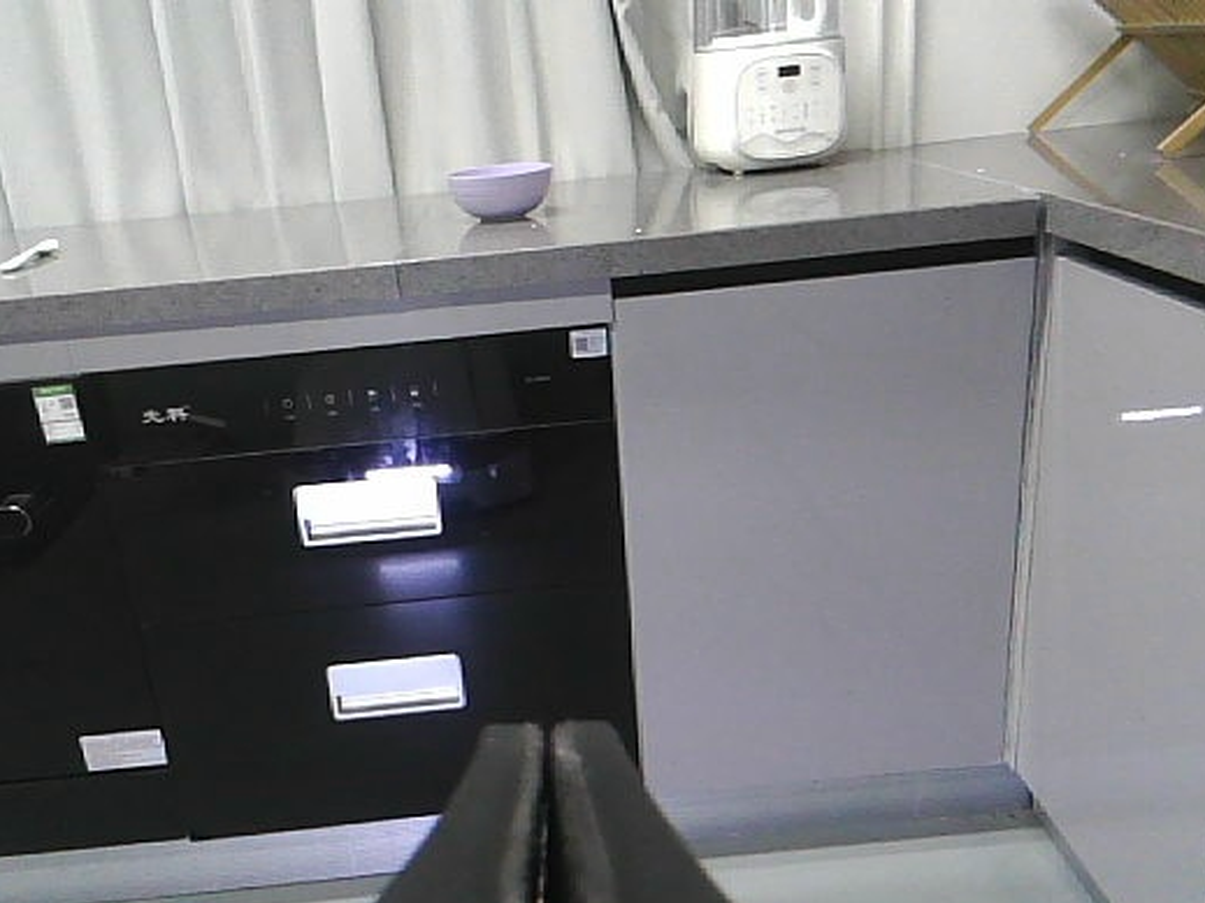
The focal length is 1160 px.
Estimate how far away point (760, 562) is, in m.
1.395
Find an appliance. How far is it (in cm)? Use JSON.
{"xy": [769, 56], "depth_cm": 155.1}
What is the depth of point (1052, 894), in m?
1.448
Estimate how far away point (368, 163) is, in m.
1.785
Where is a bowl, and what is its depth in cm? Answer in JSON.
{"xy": [500, 191], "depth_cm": 138.3}
